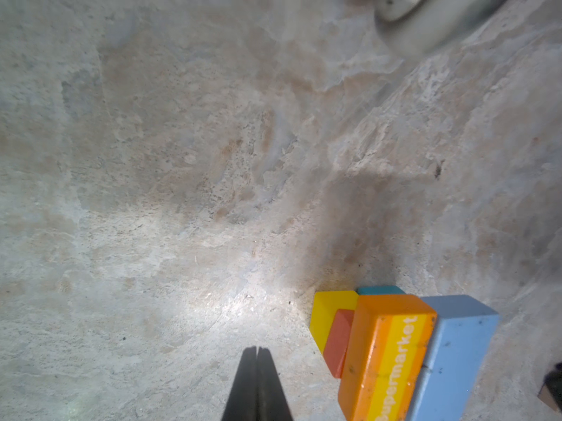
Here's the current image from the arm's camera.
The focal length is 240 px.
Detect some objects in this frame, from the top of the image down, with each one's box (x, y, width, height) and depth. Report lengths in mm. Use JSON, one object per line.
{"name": "gray metal object", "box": [375, 0, 130, 59], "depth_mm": 71}
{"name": "light blue block", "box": [357, 286, 48, 9], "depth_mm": 160}
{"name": "yellow block", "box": [309, 291, 50, 64], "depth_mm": 144}
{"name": "orange supermarket block", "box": [338, 294, 98, 127], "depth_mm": 96}
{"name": "light blue block", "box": [406, 295, 93, 126], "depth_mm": 100}
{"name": "red block", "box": [323, 309, 31, 70], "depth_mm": 122}

